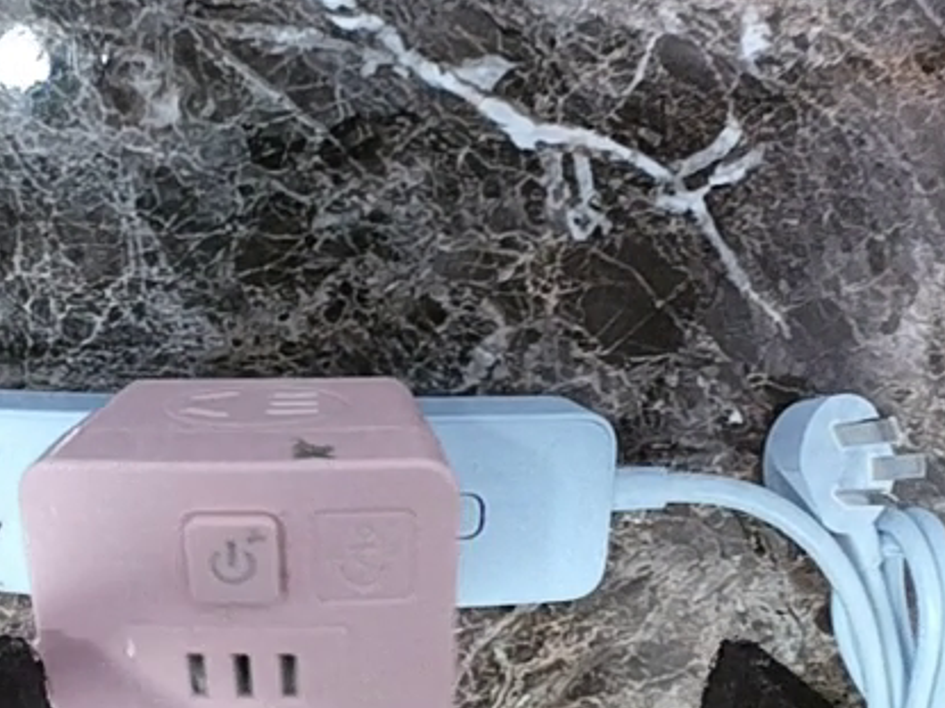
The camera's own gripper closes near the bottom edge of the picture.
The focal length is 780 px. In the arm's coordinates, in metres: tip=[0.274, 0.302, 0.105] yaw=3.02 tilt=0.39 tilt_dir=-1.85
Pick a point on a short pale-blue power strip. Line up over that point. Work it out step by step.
Short pale-blue power strip: at (520, 495)
Where the gripper would land: (376, 678)
Gap right in the picture ≈ 0.033 m
Gap up in the picture ≈ 0.007 m
Picture right, in the arm's axes = (cos(yaw), sin(yaw)) = (cos(3.02), sin(3.02)) = (-0.993, 0.121)
Picture up, in the arm's axes = (-sin(yaw), cos(yaw)) = (-0.121, -0.993)
Move = gap right * picture right + gap up * picture up = 0.033 * (-0.993, 0.121) + 0.007 * (-0.121, -0.993) = (-0.034, -0.003) m
Target = tip + move = (0.274, 0.302) + (-0.034, -0.003) = (0.240, 0.299) m
Distance to move = sqrt((-0.034)^2 + (-0.003)^2) = 0.034 m
Lined up to begin with (within 0.02 m)? 0.034 >= 0.02, so no
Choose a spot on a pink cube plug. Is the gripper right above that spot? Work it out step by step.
Pink cube plug: at (251, 597)
Where the gripper would land: (376, 678)
Gap right in the picture ≈ -0.017 m
Gap up in the picture ≈ 0.013 m
Picture right, in the arm's axes = (cos(yaw), sin(yaw)) = (cos(3.02), sin(3.02)) = (-0.993, 0.121)
Picture up, in the arm's axes = (-sin(yaw), cos(yaw)) = (-0.121, -0.993)
Move = gap right * picture right + gap up * picture up = -0.017 * (-0.993, 0.121) + 0.013 * (-0.121, -0.993) = (0.015, -0.015) m
Target = tip + move = (0.274, 0.302) + (0.015, -0.015) = (0.289, 0.287) m
Distance to move = sqrt(0.015^2 + (-0.015)^2) = 0.021 m
Lined up (within 0.02 m)? 0.021 >= 0.02, so no
